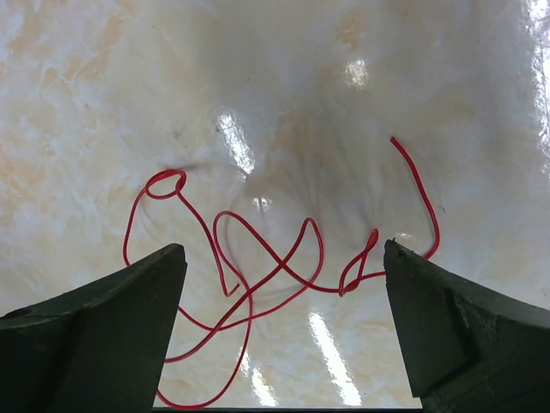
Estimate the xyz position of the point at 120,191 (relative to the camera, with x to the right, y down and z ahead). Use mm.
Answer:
(-91, -9, 201)

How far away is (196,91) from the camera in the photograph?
16.1 cm

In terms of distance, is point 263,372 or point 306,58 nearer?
point 306,58

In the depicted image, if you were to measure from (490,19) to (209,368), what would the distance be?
0.832 ft

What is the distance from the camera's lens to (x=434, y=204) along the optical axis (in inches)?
5.85

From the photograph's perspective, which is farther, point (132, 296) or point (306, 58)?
point (306, 58)

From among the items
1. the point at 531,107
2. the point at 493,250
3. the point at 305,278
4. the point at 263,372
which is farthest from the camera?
the point at 263,372

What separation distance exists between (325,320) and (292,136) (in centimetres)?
10.6

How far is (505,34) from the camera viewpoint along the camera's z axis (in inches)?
4.61

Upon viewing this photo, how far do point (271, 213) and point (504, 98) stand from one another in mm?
111

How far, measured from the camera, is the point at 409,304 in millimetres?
116

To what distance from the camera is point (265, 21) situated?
0.14 metres

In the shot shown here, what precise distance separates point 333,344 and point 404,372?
0.141 ft

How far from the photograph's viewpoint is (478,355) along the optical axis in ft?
0.24

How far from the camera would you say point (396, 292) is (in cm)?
13.0

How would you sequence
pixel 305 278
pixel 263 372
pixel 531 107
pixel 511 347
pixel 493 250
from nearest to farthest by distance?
pixel 511 347
pixel 531 107
pixel 493 250
pixel 305 278
pixel 263 372

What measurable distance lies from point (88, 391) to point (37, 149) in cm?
18.2

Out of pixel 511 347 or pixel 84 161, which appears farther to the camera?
pixel 84 161

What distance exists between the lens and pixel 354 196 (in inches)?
6.23

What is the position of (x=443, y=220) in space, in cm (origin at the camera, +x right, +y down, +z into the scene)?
(7.5, 0.6, 15.0)

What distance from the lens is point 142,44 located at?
0.16 meters

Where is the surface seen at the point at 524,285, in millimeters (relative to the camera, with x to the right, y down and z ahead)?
(113, 36, 151)

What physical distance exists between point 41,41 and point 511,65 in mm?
215
